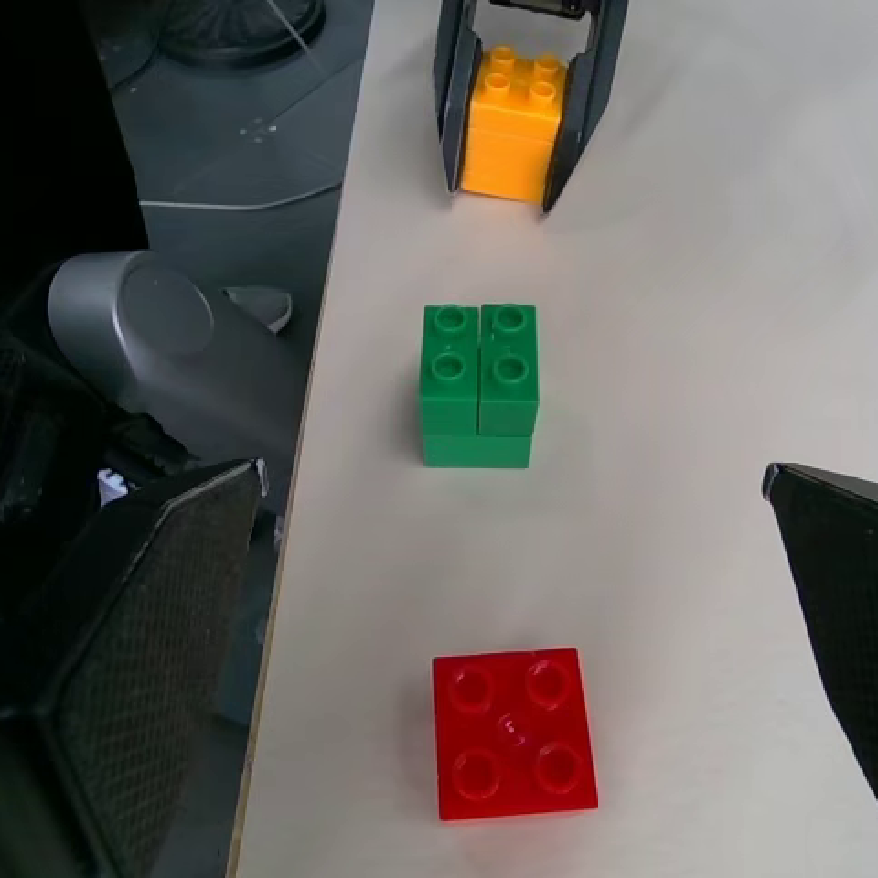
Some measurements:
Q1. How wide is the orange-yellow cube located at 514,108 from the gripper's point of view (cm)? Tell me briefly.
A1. Around 3.2 cm, I'd say.

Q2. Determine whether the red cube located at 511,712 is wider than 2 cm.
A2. yes

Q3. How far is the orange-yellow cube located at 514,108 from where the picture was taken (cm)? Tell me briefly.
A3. About 26.0 cm.

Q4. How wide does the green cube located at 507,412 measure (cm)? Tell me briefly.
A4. Roughly 1.5 cm.

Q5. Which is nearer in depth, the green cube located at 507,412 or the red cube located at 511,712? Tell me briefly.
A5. The red cube is in front.

